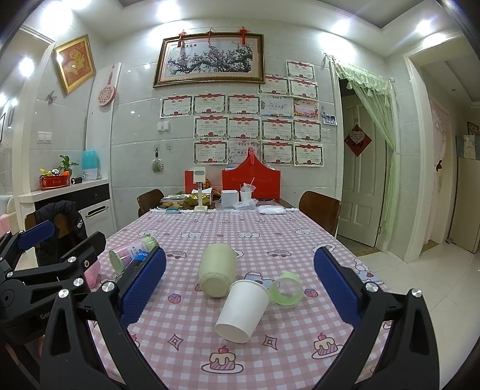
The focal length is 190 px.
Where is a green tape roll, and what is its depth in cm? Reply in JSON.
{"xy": [286, 289], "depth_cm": 31.0}
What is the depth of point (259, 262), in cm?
47.5
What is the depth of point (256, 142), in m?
1.457
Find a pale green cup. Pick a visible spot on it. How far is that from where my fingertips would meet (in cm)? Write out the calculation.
Where the fingertips would meet: pixel (240, 247), depth: about 12.9 cm
Pale green cup: pixel (217, 269), depth: about 32.4 cm
Ahead = object depth - fingertip depth = 32.4 - 12.9 = 19.5 cm
Right of the fingertips: about -4.2 cm
Down from the fingertips: about 10.0 cm
Total distance = sqrt(ahead^2 + right^2 + down^2) = sqrt(19.5^2 + (-4.2)^2 + 10.0^2) = 22.3 cm
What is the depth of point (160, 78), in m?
1.302
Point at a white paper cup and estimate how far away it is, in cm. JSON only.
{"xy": [242, 309], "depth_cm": 23.1}
